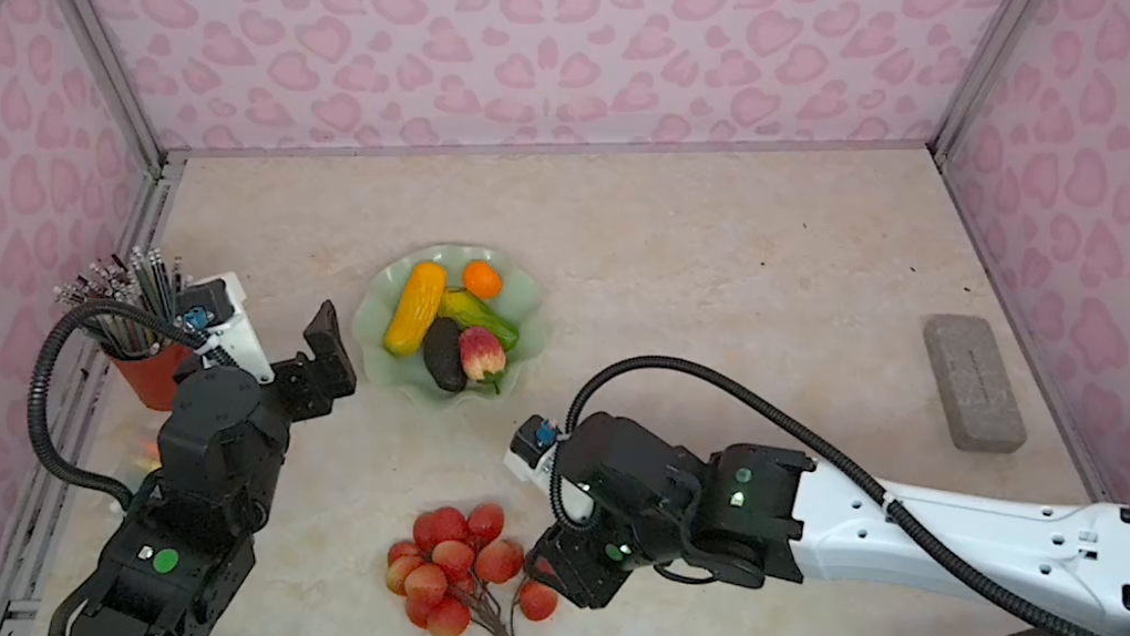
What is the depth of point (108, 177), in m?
1.164
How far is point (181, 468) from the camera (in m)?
0.534
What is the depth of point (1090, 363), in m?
0.993
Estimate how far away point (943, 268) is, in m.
1.100
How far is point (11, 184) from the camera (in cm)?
94.8
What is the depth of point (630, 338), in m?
1.036
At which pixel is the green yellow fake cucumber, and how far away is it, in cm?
(466, 313), 100.1 cm
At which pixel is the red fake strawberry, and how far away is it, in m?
(481, 352), 0.937 m
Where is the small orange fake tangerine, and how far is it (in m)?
(481, 276), 1.014 m
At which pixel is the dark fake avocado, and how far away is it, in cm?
(442, 338), 98.5 cm
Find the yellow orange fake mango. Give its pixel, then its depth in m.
(424, 296), 0.997 m
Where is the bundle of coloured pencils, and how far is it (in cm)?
(146, 277), 92.4 cm
